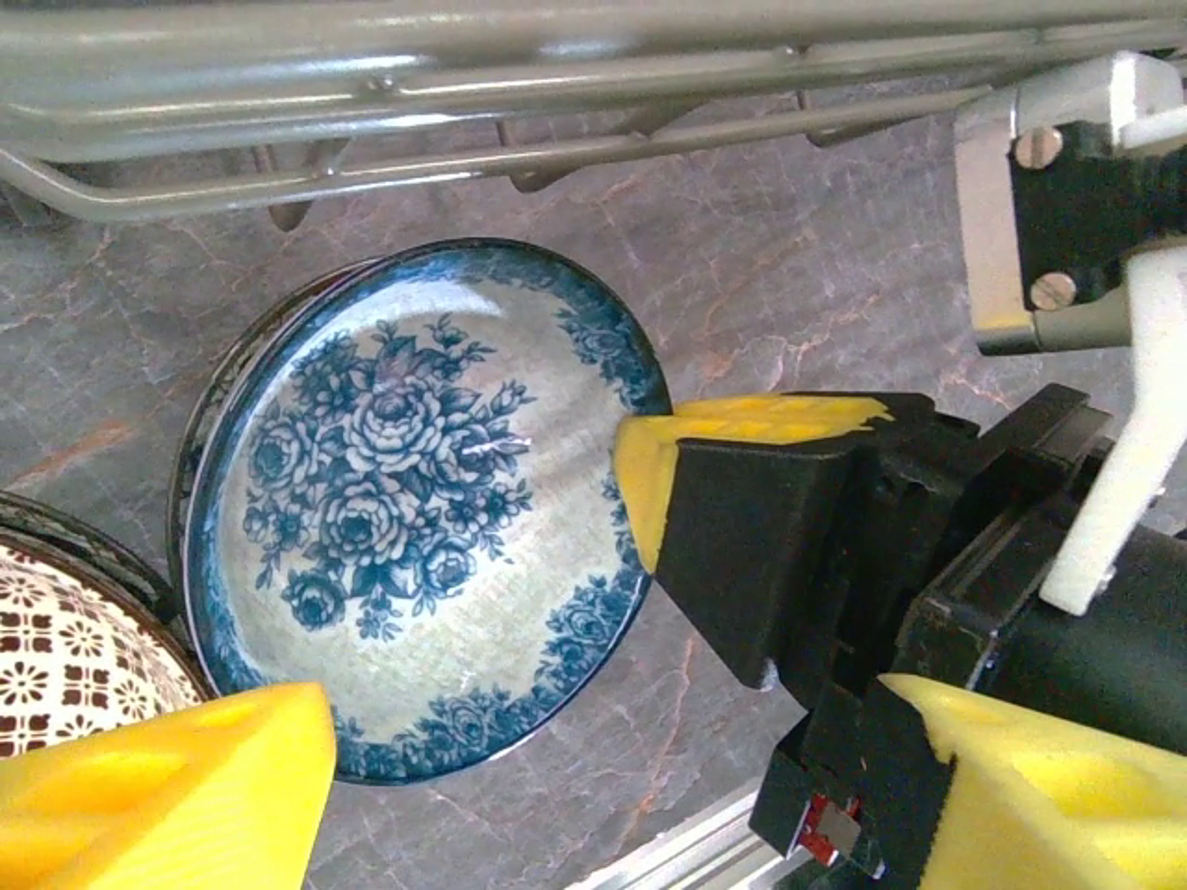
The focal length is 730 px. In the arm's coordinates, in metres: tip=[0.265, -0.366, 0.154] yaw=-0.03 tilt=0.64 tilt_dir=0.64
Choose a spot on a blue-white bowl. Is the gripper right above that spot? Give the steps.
Blue-white bowl: pixel (410, 536)
Spot straight below the gripper: (384, 559)
Offset right in the picture ~ 0.008 m
Offset up in the picture ~ 0.004 m
Picture right, in the arm's axes = (cos(yaw), sin(yaw)) = (cos(-0.03), sin(-0.03)) = (1.000, -0.030)
Picture up, in the arm's axes = (-sin(yaw), cos(yaw)) = (0.030, 1.000)
Move = offset right * picture right + offset up * picture up = 0.008 * (1.000, -0.030) + 0.004 * (0.030, 1.000) = (0.008, 0.004) m
Target = tip + move = (0.265, -0.366) + (0.008, 0.004) = (0.273, -0.362) m
Length of the move = sqrt(0.008**2 + 0.004**2) = 0.009 m
Lined up (within 0.02 m)? 0.009 < 0.02, so yes
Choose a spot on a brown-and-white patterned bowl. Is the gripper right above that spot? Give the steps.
Brown-and-white patterned bowl: pixel (93, 640)
Spot straight below the gripper: (384, 559)
Offset right in the picture ~ -0.061 m
Offset up in the picture ~ -0.003 m
Picture right, in the arm's axes = (cos(yaw), sin(yaw)) = (cos(-0.03), sin(-0.03)) = (1.000, -0.030)
Picture up, in the arm's axes = (-sin(yaw), cos(yaw)) = (0.030, 1.000)
Move = offset right * picture right + offset up * picture up = -0.061 * (1.000, -0.030) + (-0.003) * (0.030, 1.000) = (-0.061, -0.001) m
Target = tip + move = (0.265, -0.366) + (-0.061, -0.001) = (0.204, -0.367) m
Length of the move = sqrt((-0.061)**2 + (-0.001)**2) = 0.061 m
Lined up (within 0.02 m)? 0.061 >= 0.02, so no
